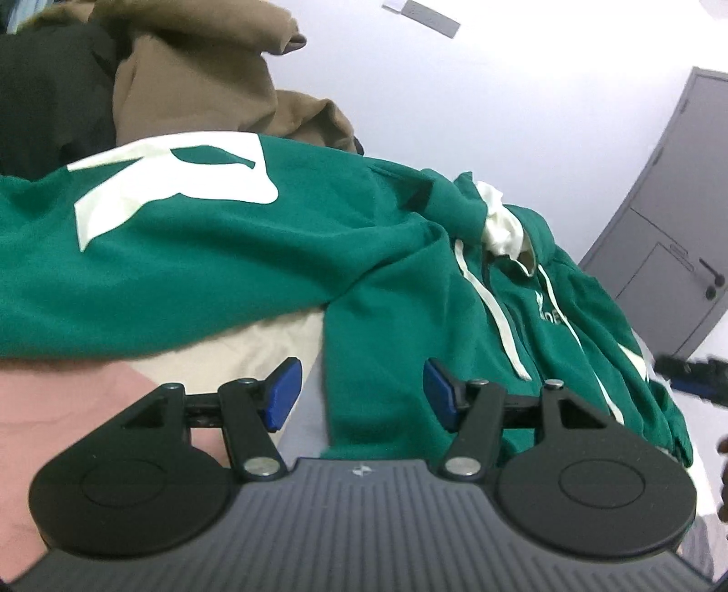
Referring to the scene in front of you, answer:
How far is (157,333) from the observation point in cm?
17.9

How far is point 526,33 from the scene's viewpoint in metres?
1.08

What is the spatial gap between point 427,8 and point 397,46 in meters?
0.24

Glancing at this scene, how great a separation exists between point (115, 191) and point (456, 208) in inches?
15.79

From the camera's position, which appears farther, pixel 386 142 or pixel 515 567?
pixel 386 142

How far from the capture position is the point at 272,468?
0.200ft

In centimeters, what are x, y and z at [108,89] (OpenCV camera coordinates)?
(-24.6, -19.5, 20.7)

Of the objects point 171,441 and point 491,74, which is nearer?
point 171,441

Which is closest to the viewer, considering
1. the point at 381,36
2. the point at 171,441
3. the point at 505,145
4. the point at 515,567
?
the point at 515,567

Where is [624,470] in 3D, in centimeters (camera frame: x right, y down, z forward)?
(5.5, 3.8, 4.9)

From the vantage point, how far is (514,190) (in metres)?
1.55

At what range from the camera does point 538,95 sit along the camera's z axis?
125.7 centimetres

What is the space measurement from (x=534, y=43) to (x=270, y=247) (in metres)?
1.66

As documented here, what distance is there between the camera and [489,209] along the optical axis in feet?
1.64

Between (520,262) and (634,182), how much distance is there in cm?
168.2

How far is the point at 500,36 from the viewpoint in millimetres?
1117

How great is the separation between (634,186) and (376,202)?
6.256 ft

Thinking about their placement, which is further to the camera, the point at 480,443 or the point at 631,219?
the point at 631,219

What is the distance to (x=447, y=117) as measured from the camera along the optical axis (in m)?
1.39

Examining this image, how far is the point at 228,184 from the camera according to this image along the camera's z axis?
24.9 centimetres

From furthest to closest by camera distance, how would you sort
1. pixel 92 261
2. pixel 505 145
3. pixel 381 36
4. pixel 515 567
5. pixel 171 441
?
pixel 505 145, pixel 381 36, pixel 92 261, pixel 171 441, pixel 515 567

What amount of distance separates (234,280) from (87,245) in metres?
0.11

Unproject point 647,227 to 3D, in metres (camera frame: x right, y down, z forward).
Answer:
(1.485, -0.348, 1.308)
